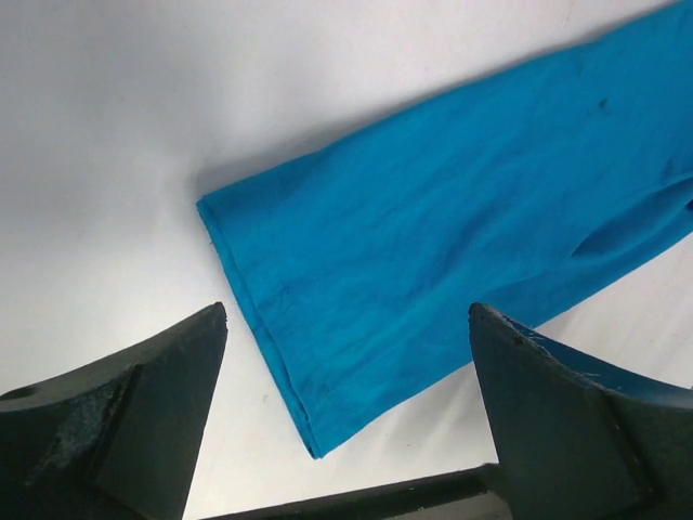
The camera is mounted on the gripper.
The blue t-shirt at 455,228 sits 24.7 centimeters from the camera.
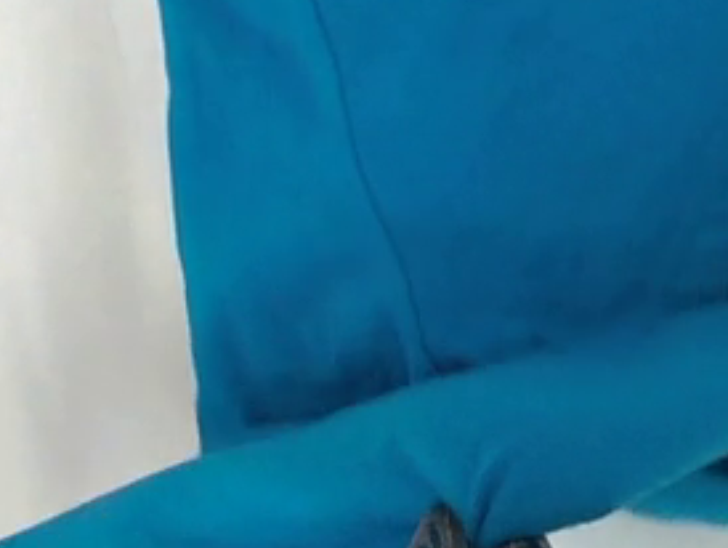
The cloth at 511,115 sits 29.7 centimeters from the camera.
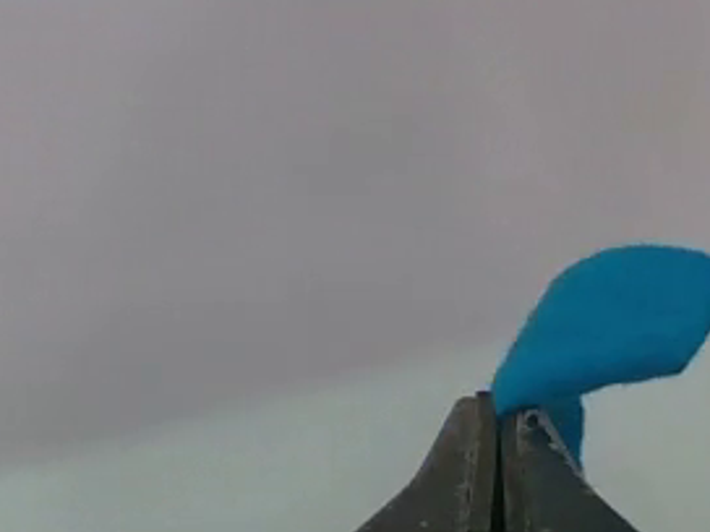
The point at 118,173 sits 57.5 centimeters from the camera.
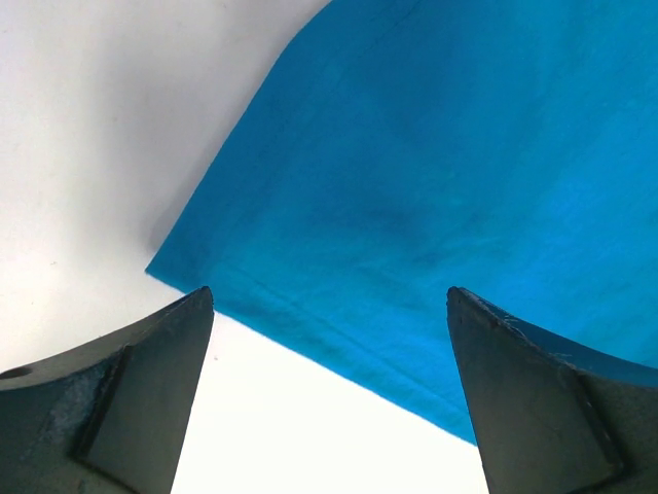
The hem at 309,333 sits 18.3 centimeters from the camera.
